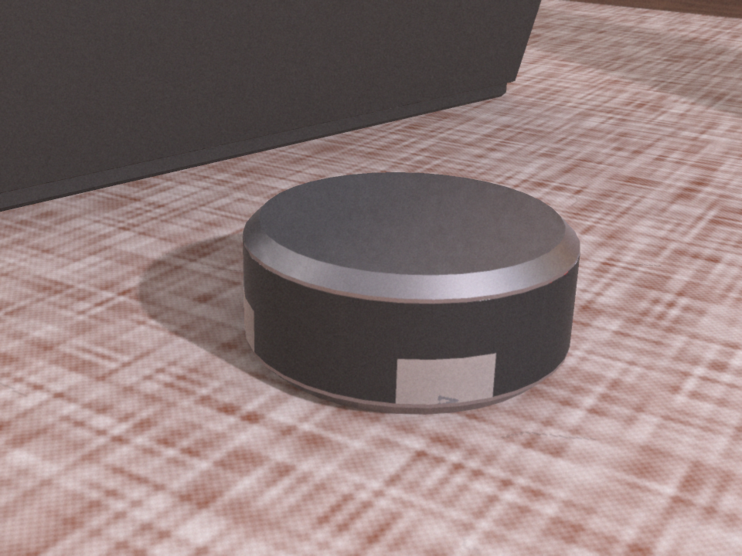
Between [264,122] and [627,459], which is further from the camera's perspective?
[264,122]

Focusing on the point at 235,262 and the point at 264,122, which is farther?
the point at 264,122

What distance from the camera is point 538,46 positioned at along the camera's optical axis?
2.262 feet

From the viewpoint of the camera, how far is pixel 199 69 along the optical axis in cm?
39.1

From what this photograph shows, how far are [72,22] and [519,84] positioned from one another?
0.299 metres

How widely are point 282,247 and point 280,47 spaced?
0.192m

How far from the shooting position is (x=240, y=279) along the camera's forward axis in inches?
12.35

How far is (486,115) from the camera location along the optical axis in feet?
1.678

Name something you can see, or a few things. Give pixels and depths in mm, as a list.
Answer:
- can (409,290): 228 mm

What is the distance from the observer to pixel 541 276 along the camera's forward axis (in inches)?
9.38

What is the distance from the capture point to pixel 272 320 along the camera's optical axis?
246 mm

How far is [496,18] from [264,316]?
304 mm

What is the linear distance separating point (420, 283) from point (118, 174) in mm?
198

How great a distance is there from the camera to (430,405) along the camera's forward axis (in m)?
0.237

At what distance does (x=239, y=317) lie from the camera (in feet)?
0.948

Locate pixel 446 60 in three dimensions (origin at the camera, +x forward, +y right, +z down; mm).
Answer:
(497, 36, -103)

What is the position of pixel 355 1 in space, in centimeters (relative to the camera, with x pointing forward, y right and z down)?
(43.0, -0.6, -11.4)

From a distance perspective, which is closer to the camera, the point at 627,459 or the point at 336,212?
the point at 627,459
